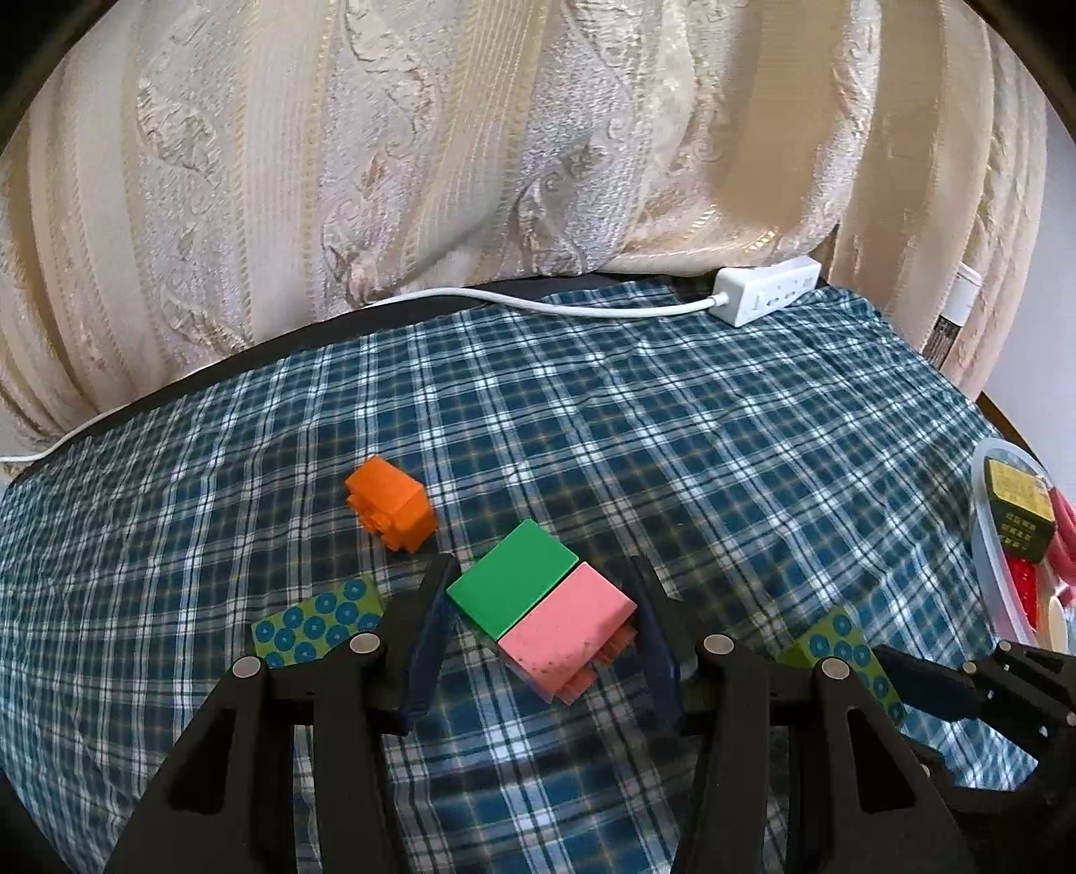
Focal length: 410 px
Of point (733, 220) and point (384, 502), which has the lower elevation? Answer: Point (384, 502) is lower.
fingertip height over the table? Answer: The tips are 0.036 m up.
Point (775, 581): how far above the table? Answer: Its height is 0.000 m.
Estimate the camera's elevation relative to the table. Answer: It's 0.156 m up.
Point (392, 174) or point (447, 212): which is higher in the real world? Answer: It's point (392, 174).
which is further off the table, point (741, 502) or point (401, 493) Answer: It's point (401, 493).
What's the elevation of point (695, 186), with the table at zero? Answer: Its height is 0.096 m.
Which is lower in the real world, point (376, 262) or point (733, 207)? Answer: Point (376, 262) is lower.
